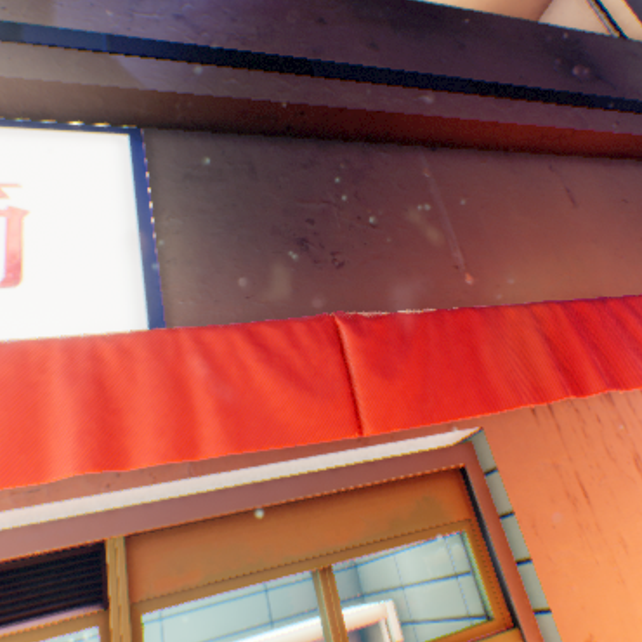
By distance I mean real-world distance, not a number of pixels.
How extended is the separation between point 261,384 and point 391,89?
3.00 metres

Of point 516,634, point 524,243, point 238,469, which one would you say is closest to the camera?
point 238,469

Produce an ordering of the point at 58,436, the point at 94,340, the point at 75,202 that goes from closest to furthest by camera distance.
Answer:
1. the point at 58,436
2. the point at 94,340
3. the point at 75,202

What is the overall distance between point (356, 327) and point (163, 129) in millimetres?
2378

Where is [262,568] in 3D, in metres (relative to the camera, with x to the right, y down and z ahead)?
(-0.23, 0.96, 2.24)

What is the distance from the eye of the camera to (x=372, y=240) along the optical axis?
11.1ft

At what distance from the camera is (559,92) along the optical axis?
4391 mm

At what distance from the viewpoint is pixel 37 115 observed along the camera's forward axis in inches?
118

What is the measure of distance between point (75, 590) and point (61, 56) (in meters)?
2.60

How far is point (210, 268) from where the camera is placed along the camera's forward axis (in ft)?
9.63

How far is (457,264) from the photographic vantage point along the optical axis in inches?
138

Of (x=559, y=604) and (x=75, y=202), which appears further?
(x=75, y=202)

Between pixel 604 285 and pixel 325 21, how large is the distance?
2.72 meters

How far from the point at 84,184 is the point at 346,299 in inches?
59.4

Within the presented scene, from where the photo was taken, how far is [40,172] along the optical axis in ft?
9.29

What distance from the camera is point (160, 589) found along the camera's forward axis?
210 cm

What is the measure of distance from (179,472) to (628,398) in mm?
2388

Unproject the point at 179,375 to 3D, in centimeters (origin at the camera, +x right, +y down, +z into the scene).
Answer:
(-33, 12, 130)

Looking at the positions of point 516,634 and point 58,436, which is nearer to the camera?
point 58,436

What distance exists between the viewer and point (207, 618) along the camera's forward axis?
370 cm

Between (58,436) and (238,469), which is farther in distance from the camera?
(238,469)

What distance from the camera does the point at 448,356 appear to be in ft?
5.11

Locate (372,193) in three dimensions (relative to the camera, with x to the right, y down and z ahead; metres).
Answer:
(0.34, -0.84, 3.58)
